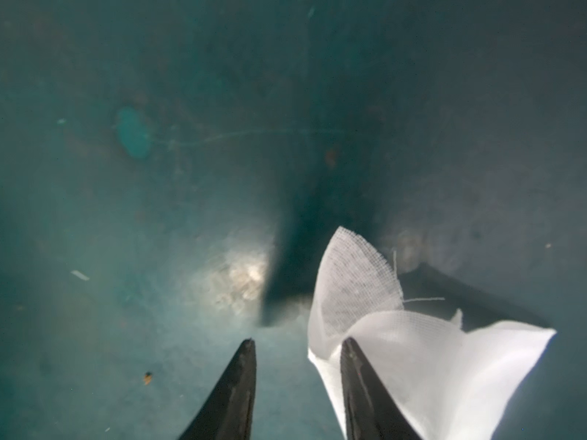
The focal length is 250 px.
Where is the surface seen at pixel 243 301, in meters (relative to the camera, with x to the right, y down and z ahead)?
(-0.021, 0.032, 0.105)

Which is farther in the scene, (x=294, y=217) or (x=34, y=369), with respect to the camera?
(x=34, y=369)

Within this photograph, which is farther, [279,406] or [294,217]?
[279,406]

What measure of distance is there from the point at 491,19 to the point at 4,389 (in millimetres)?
281

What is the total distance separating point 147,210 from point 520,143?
0.416 ft

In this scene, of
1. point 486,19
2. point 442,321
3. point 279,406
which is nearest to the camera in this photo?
point 486,19

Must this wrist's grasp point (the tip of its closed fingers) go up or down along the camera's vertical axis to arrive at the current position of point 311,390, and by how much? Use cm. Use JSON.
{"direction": "down", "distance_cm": 2.6}

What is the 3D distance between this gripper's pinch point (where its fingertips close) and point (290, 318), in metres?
0.01

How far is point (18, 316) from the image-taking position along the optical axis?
126mm

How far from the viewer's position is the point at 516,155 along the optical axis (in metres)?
0.07

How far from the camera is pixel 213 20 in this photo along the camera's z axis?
7.1 cm

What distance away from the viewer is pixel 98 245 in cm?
10.4

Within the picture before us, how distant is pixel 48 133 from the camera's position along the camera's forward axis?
0.09m

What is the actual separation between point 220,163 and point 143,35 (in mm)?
42

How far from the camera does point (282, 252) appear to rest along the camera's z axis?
9.4 cm

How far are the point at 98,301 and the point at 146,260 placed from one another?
0.04m

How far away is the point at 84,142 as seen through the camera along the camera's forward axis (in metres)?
0.09

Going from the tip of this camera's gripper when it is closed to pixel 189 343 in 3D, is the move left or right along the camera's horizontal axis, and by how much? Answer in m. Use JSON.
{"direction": "left", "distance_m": 0.050}

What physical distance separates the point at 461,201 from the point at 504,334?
1.94 inches

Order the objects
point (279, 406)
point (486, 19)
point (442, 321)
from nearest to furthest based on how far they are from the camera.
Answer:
1. point (486, 19)
2. point (442, 321)
3. point (279, 406)

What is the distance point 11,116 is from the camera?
0.09m

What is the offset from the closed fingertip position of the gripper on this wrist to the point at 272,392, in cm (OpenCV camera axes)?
(-1.1, 3.0, 2.6)

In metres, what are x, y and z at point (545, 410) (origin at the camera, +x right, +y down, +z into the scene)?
(0.107, 0.075, 0.106)

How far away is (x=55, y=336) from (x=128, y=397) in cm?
4.8

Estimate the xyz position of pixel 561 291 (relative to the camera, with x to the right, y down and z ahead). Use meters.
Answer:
(0.094, 0.023, 0.087)

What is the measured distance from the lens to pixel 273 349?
0.368 ft
